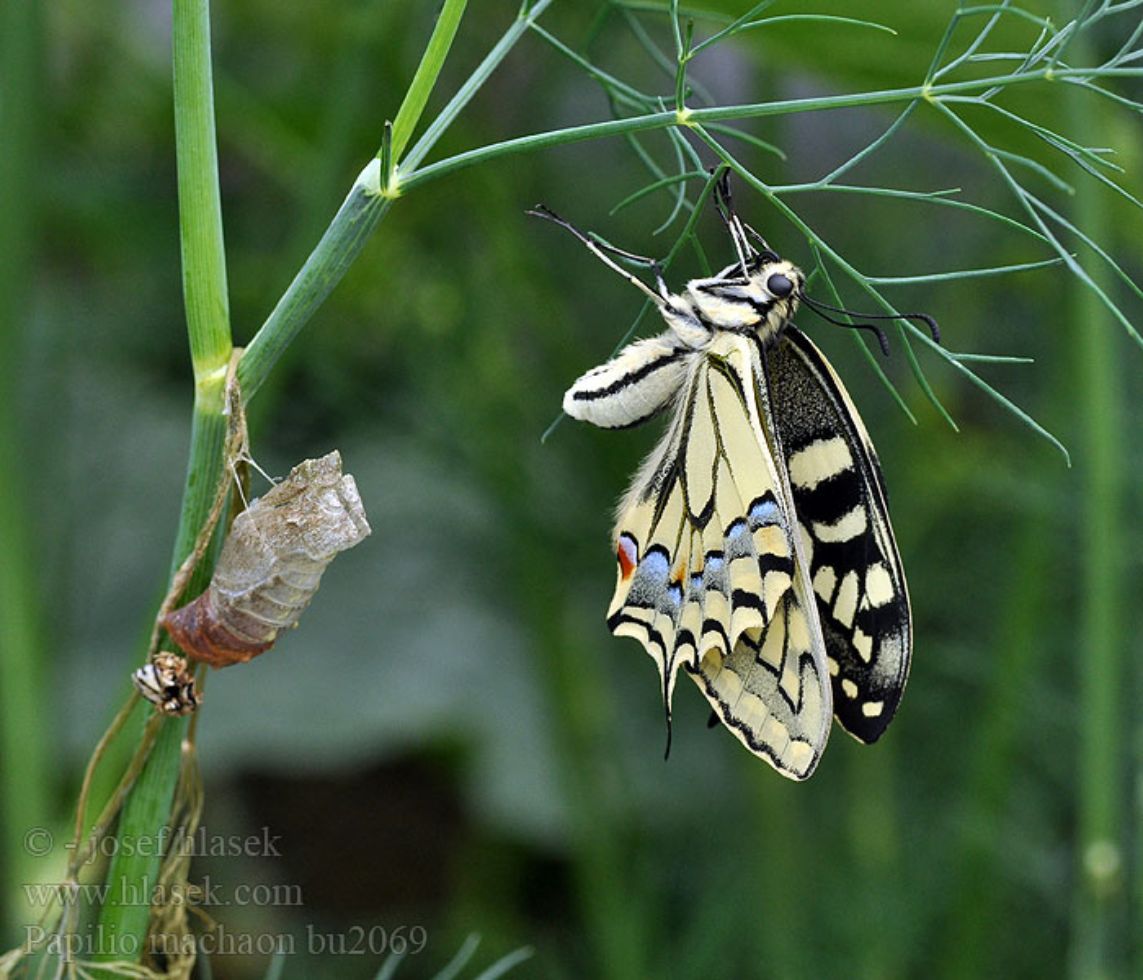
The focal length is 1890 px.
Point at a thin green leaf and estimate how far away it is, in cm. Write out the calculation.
Position in the image: (965, 273)
Opposite edges: (869, 281), (1062, 262)
Size in the image = sqrt((1062 - 869)^2 + (281 - 262)^2) = 194 px
Real size: about 1.9 cm
Depth = focal length * real size / size in the image = 1890 * 1.9 / 194 = 18.5 cm
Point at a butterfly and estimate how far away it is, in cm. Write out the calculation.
Position in the image: (753, 510)
Opposite edges: (724, 177), (812, 770)
Size in the image = sqrt((812 - 724)^2 + (770 - 177)^2) = 599 px
Real size: about 7.1 cm
Depth = focal length * real size / size in the image = 1890 * 7.1 / 599 = 22.4 cm
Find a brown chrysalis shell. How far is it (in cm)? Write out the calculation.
Position in the image: (271, 564)
Opposite edges: (195, 659), (345, 476)
Size in the image = sqrt((345 - 195)^2 + (659 - 476)^2) = 237 px
Real size: about 2.1 cm
Depth = focal length * real size / size in the image = 1890 * 2.1 / 237 = 16.7 cm
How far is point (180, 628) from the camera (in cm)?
17.1
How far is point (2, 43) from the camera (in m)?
0.297
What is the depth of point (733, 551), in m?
0.219
